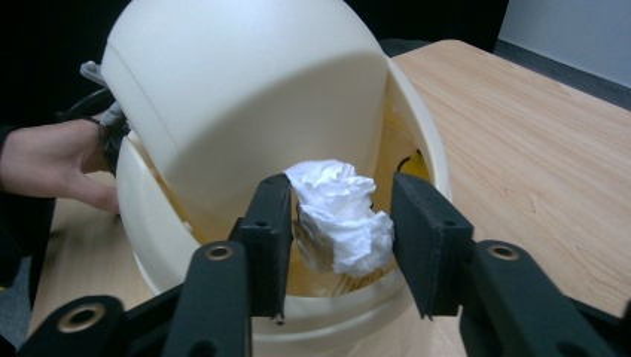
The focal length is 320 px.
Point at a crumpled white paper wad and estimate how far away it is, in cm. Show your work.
Location: (340, 213)
Opposite edges: (332, 159), (352, 275)
Apparent size = sqrt((352 - 332)**2 + (275 - 159)**2) = 118 px
Real size ~ 3.3 cm
Depth = focal length * real size / apparent size = 320 * 3.3 / 118 = 8.9 cm
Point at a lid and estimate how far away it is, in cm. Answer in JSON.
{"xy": [244, 95], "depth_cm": 9.2}
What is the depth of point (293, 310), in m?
0.092
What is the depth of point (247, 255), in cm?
6.7
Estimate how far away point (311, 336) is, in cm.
9.6
